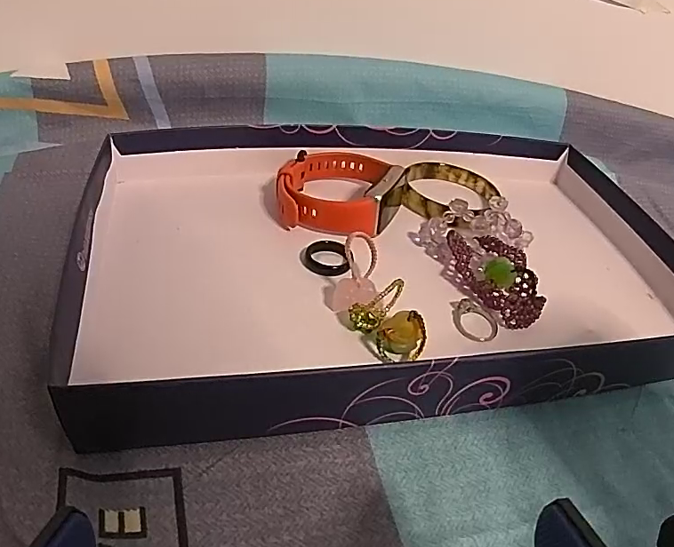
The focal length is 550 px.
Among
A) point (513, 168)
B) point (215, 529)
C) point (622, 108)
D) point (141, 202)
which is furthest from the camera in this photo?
point (622, 108)

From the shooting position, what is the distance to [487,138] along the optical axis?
34.7 centimetres

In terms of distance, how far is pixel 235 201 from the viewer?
0.965 ft

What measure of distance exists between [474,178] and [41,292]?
25.7cm

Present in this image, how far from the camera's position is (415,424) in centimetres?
18.8

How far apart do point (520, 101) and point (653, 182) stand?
0.440 ft

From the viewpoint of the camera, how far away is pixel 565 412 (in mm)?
201

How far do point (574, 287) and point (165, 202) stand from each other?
223 mm

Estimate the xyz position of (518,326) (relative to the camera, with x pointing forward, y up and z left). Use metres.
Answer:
(0.236, -0.022, -0.082)

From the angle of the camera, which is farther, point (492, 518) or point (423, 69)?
point (423, 69)

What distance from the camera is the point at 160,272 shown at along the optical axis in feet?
0.787

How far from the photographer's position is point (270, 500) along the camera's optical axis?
157 millimetres

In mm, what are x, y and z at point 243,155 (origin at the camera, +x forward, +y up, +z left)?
(313, 70, 54)

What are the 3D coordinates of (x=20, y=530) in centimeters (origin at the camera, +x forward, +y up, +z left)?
(13.2, -7.5, 9.6)

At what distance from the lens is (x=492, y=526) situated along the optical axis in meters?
0.158

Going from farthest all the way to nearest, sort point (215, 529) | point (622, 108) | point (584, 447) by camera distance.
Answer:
point (622, 108)
point (584, 447)
point (215, 529)

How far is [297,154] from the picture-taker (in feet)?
1.005

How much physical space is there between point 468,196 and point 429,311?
0.397 ft

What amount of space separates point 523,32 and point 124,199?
345 mm

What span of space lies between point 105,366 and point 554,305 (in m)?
0.206

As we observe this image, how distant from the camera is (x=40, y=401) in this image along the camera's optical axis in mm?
173

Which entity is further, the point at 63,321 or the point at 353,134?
the point at 353,134

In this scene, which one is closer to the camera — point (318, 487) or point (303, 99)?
point (318, 487)
